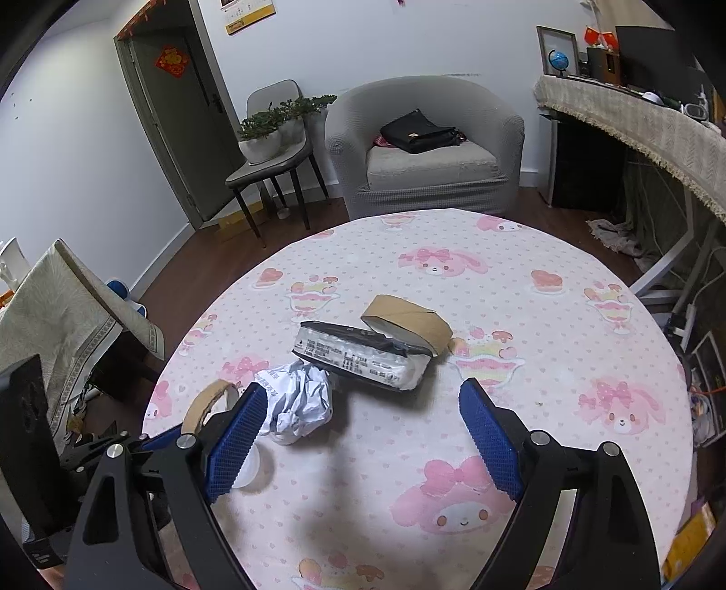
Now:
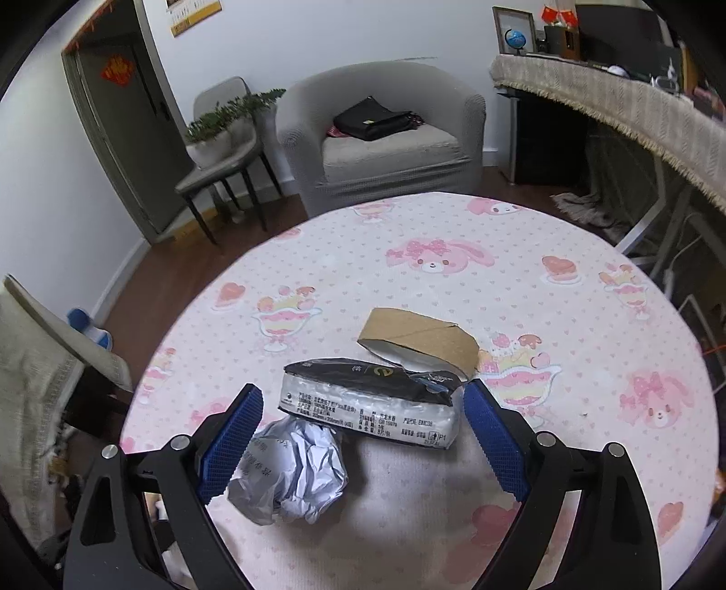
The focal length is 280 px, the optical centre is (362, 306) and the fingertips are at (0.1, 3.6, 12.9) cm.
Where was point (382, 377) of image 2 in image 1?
[365, 335]
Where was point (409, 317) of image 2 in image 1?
[400, 302]
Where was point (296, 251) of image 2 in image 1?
[327, 248]
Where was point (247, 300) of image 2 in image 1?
[283, 283]
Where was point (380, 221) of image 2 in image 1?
[400, 230]
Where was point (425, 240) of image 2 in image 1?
[433, 249]
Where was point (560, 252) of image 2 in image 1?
[551, 268]
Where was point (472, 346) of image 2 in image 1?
[444, 330]
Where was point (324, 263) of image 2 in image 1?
[348, 259]
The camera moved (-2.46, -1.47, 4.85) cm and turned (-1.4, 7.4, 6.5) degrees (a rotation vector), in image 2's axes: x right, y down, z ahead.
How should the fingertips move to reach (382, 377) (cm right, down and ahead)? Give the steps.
Same point in image 1: (365, 335)
Lens distortion: small
With the camera's turn undone = (365, 335) rotated by (1.4, -7.4, -6.5) degrees = (332, 330)
Disparity in x = 332 − 382 = -50 px
Pixels from centre = 332 − 362 = -30 px
Depth = (focal length × move right − pixels from centre × move ahead) / disparity = (280 × (-2.46) − (-30) × 4.85) / (-50) = (-688.8 − (-145.5)) / (-50) = -543.3 / (-50) = 10.9 cm
Right of the camera = (x − centre x) × depth / focal length = (382 − 362) × 10.9 / 280 = 0.8 cm
Down from the camera = (y − centre y) × depth / focal length = (377 − 306) × 10.9 / 280 = 2.8 cm
Offset = (right, down, depth) − fingertips = (0.8, 2.8, 10.9) − (0.1, 3.6, 12.9) = (0.7, -0.8, -2.0) cm
Between the fingers? maybe
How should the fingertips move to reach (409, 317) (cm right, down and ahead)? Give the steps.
Same point in image 1: (400, 302)
Lens distortion: small
With the camera's turn undone = (400, 302) rotated by (1.4, -7.4, -6.5) degrees = (363, 293)
Disparity in x = 363 − 409 = -46 px
Pixels from centre = 363 − 362 = 1 px
Depth = (focal length × move right − pixels from centre × move ahead) / disparity = (280 × (-2.46) − 1 × 4.85) / (-46) = (-688.8 − 4.85) / (-46) = -693.65 / (-46) = 15.1 cm
Right of the camera = (x − centre x) × depth / focal length = (409 − 362) × 15.1 / 280 = 2.5 cm
Down from the camera = (y − centre y) × depth / focal length = (317 − 306) × 15.1 / 280 = 0.6 cm
Offset = (right, down, depth) − fingertips = (2.5, 0.6, 15.1) − (0.1, 3.6, 12.9) = (2.4, -3.0, 2.2) cm
Between the fingers? no
